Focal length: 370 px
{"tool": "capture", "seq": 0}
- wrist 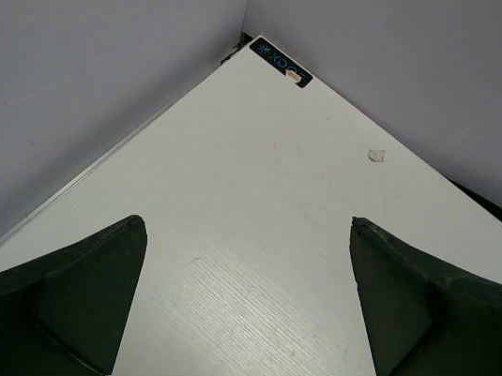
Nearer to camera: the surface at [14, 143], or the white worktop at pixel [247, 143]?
the surface at [14, 143]
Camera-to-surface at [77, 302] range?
9.6 cm
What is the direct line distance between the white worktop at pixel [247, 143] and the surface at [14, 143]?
27.5 cm
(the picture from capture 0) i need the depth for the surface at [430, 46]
46.2 cm
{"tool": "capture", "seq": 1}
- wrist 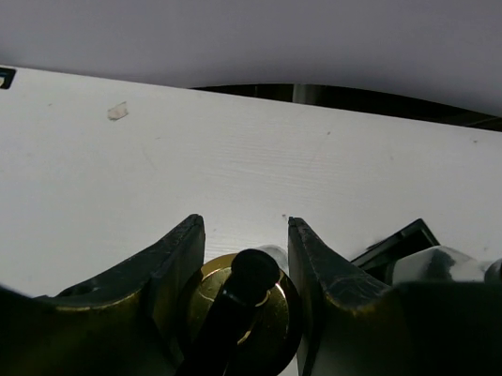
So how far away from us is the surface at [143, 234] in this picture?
44.9 cm
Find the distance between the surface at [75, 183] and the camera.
46.7 cm
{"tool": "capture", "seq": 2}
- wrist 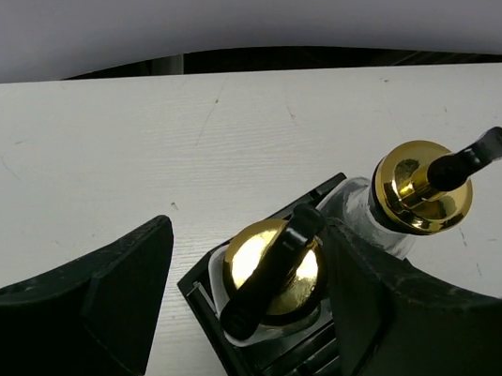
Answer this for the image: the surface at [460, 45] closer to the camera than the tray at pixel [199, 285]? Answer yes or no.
no
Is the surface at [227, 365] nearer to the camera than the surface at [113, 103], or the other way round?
the surface at [227, 365]
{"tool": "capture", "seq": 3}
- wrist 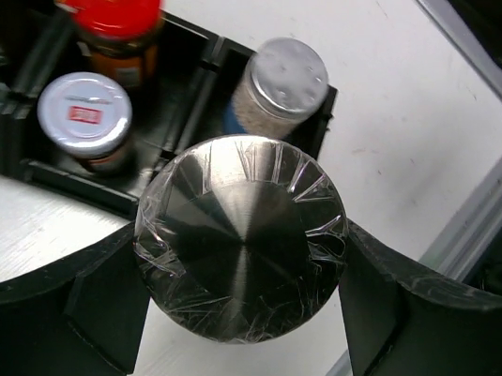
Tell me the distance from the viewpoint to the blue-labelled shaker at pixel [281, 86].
25.1 cm
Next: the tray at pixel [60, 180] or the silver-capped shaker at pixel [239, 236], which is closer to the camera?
the silver-capped shaker
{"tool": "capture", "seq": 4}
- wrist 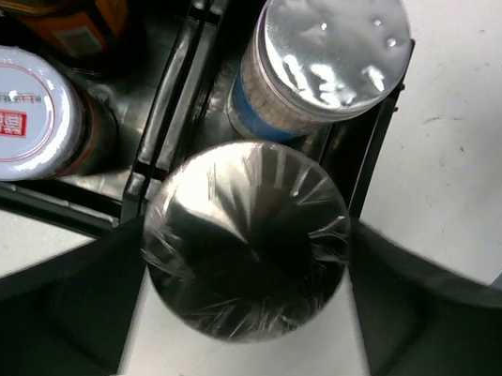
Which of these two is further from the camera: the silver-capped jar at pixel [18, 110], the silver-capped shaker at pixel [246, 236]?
the silver-capped jar
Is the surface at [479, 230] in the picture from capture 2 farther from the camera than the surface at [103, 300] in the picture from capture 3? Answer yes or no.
yes
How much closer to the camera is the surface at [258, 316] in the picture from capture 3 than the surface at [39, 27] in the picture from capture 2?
29.7 cm
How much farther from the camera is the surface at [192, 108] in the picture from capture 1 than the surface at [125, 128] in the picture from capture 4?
24.3 cm
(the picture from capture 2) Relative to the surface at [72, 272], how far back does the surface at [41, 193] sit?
31.6 cm
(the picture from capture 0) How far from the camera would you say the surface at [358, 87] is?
56.8 cm
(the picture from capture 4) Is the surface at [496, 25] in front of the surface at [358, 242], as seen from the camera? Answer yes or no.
no
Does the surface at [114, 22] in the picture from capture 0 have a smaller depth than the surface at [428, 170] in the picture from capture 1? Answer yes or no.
yes
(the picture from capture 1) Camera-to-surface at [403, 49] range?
46.0 cm
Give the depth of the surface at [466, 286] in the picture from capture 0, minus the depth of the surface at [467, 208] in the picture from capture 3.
-37.8 cm
